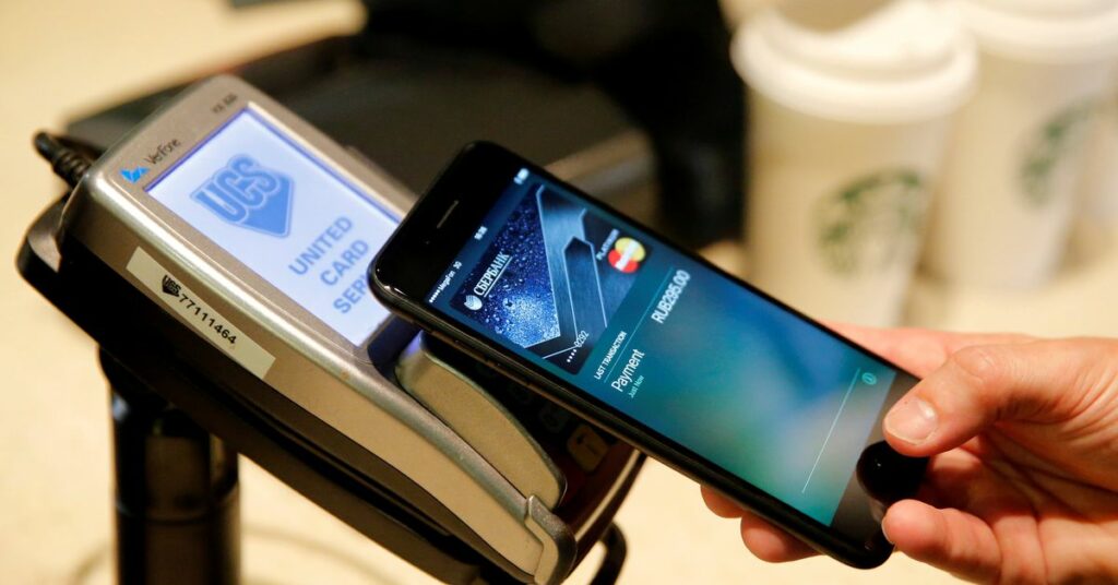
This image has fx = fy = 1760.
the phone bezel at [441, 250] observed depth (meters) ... 0.397
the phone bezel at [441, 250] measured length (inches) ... 5.2
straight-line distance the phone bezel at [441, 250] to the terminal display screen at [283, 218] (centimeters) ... 3.8
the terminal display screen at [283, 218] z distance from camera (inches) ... 15.9
